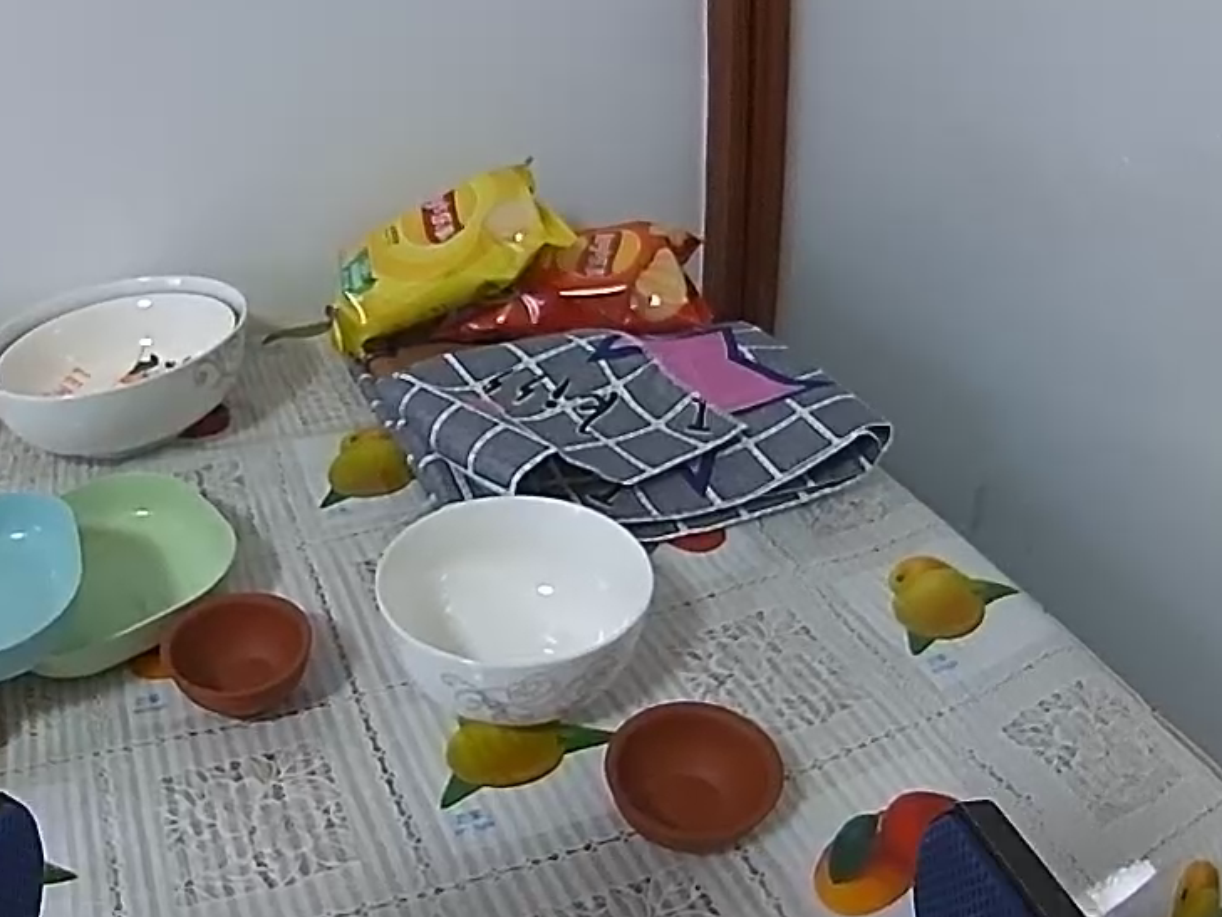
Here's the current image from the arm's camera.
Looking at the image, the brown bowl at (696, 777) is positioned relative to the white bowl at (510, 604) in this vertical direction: down.
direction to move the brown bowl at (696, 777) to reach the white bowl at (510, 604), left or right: left
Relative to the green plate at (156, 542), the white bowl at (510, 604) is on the right in the image.
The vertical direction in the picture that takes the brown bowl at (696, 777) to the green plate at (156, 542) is up.
